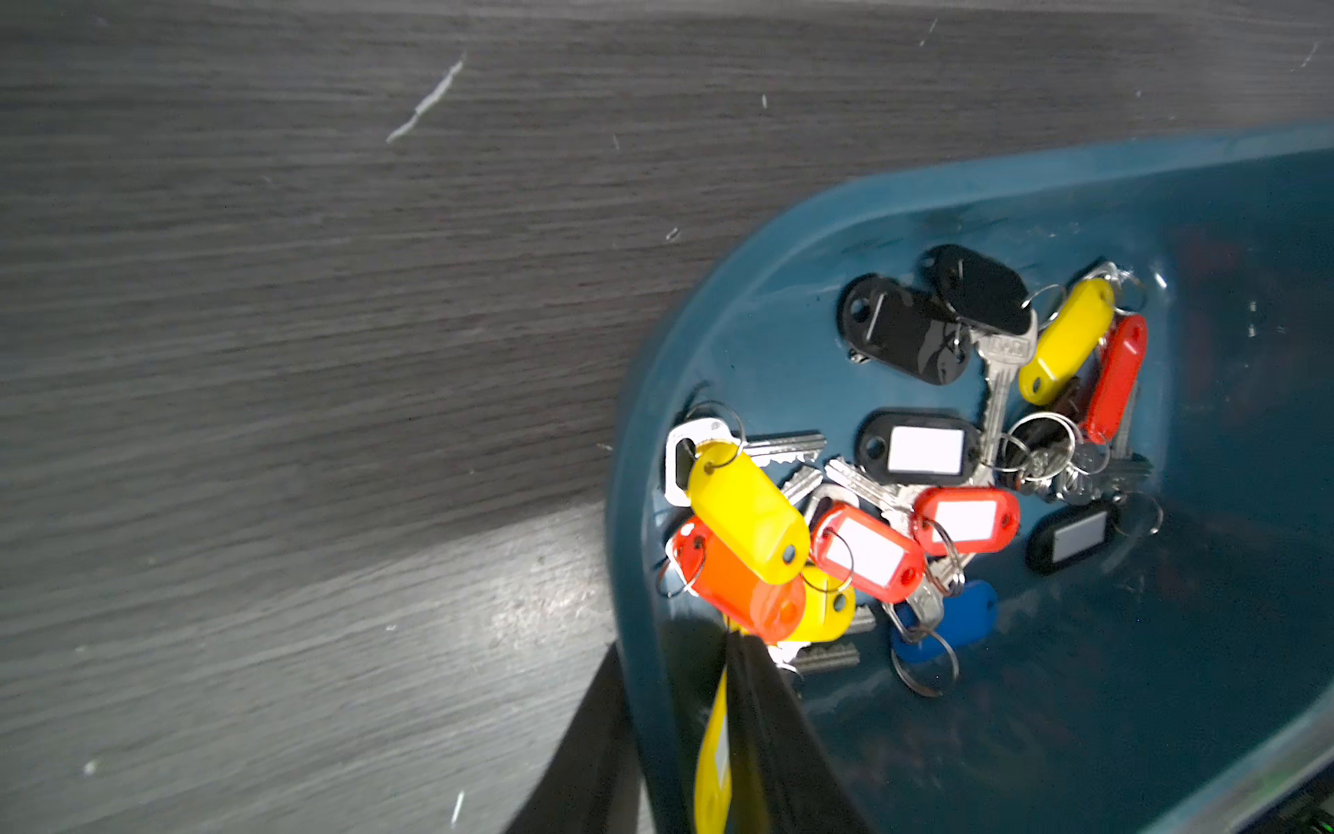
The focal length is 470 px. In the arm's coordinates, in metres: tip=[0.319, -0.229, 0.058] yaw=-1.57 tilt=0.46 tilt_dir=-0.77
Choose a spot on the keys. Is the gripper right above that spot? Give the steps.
Keys: at (866, 548)
Where the gripper would land: (626, 572)
Error right in the picture ≈ 0.067 m
Error up in the picture ≈ 0.005 m
Picture right, in the arm's axes = (cos(yaw), sin(yaw)) = (cos(-1.57), sin(-1.57)) = (0.001, -1.000)
Picture up, in the arm's axes = (-sin(yaw), cos(yaw)) = (1.000, 0.001)
Move = error right × picture right + error up × picture up = 0.067 × (0.001, -1.000) + 0.005 × (1.000, 0.001) = (0.005, -0.067) m
Target = tip + move = (0.319, -0.229) + (0.005, -0.067) = (0.324, -0.296) m
Distance to move = √(0.005² + (-0.067)²) = 0.067 m
Lined up (within 0.02 m)? 0.067 ≥ 0.02, so no
